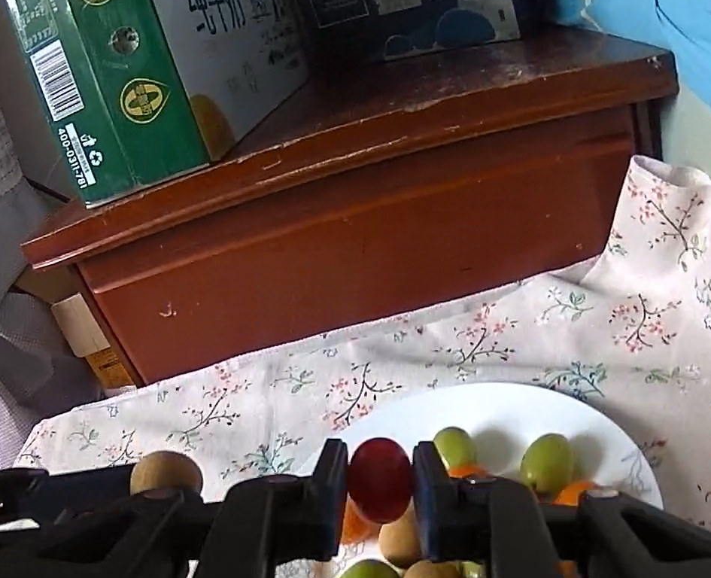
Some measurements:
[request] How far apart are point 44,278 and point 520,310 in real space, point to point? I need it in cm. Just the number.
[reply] 55.2
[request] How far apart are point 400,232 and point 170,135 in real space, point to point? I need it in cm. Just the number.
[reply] 17.3
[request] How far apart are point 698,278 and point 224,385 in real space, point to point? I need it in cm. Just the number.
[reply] 35.9
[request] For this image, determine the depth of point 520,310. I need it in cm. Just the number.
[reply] 39.9
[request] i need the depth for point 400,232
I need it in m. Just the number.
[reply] 0.395
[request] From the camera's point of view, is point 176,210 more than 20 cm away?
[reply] yes
